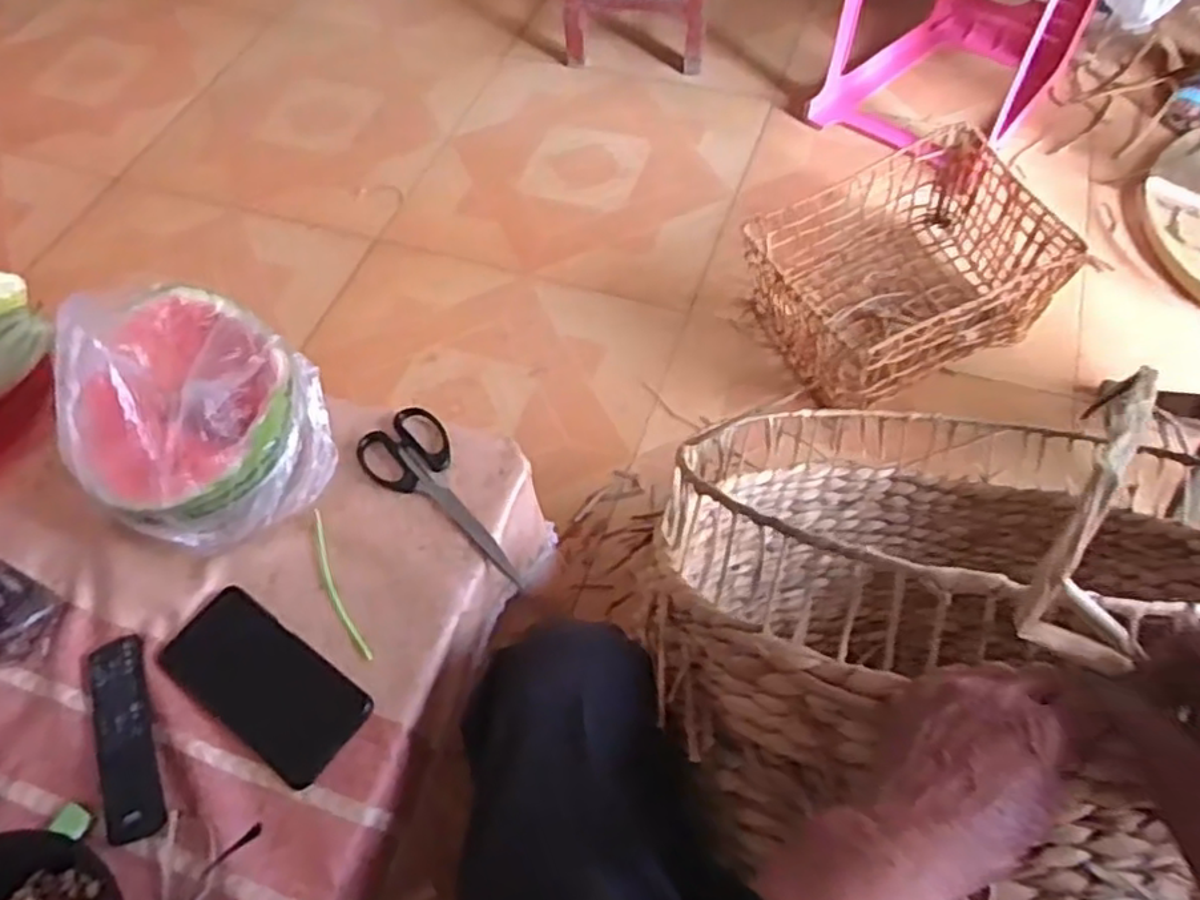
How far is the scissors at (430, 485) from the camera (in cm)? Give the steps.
Edge pixels: (355, 453), (528, 584)
Real span across the line of sight ≈ 18.0 cm
Span in the image = √((528 - 355)² + (584 - 453)²) = 217 px
Focal length ≈ 810 px
Distance from the camera = focal length × real span / span in the image = 810 × 18.0 / 217 = 67.2 cm
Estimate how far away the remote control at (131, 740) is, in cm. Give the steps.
Edge pixels: (112, 640), (139, 841)
Real span across the line of sight ≈ 14.3 cm
Span in the image = √((139 - 112)² + (841 - 640)²) = 203 px
Distance from the camera = focal length × real span / span in the image = 810 × 14.3 / 203 = 57.1 cm
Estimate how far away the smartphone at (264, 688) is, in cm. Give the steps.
Edge pixels: (192, 618), (340, 750)
Real span across the line of sight ≈ 14.7 cm
Span in the image = √((340 - 192)² + (750 - 618)²) = 198 px
Distance from the camera = focal length × real span / span in the image = 810 × 14.7 / 198 = 60.1 cm
